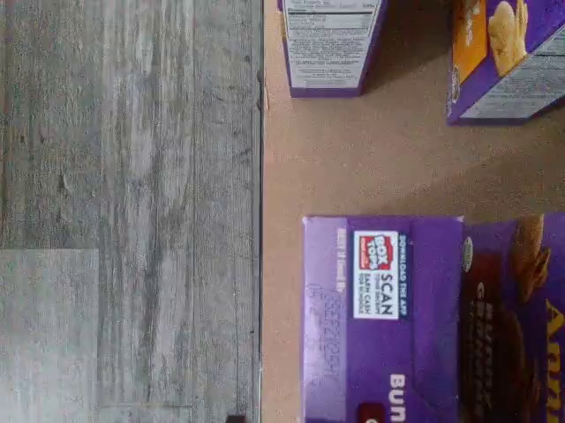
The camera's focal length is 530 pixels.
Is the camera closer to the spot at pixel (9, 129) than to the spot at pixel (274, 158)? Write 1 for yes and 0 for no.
0

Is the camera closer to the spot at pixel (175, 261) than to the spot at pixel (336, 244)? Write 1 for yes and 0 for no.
0

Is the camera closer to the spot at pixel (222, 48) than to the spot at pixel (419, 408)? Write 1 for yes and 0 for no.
0

